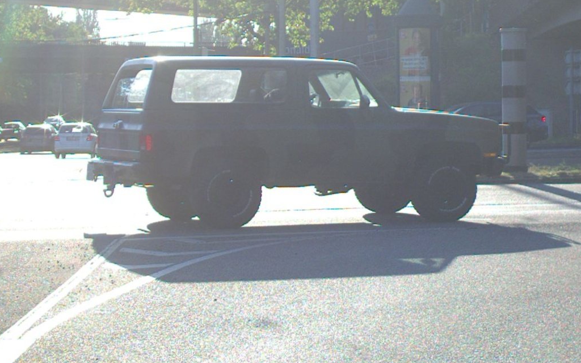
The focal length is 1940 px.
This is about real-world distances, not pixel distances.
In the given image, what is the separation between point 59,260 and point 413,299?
14.7 ft

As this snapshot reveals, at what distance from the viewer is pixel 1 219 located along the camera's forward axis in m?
23.8

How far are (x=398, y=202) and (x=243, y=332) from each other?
10179 mm

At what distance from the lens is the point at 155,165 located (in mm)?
21471

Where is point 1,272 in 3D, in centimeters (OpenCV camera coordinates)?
(-250, 78, 1691)

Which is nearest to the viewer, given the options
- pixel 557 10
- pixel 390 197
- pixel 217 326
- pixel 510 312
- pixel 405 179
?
pixel 217 326

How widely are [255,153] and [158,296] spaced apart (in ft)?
23.5

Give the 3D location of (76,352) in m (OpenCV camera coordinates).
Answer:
(-1.26, 1.00, 11.52)

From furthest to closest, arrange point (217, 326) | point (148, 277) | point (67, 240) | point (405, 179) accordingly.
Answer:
point (405, 179)
point (67, 240)
point (148, 277)
point (217, 326)

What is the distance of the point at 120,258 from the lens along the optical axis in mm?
18017

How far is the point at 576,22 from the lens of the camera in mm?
76094

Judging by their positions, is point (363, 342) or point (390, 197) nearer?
point (363, 342)

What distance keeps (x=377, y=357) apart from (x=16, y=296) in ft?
14.2

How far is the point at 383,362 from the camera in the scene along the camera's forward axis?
11251 millimetres

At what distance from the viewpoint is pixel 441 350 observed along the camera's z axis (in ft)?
38.5

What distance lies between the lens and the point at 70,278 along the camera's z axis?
16.3 meters

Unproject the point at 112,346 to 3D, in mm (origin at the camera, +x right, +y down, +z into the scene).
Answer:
(-1083, 996, 11888)

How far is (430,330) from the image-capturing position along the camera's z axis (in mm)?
12744

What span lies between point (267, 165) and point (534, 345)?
33.2 feet

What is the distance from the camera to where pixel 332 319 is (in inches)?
524

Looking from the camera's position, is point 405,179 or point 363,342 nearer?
point 363,342

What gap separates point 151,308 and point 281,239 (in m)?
6.26

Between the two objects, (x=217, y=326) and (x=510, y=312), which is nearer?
(x=217, y=326)
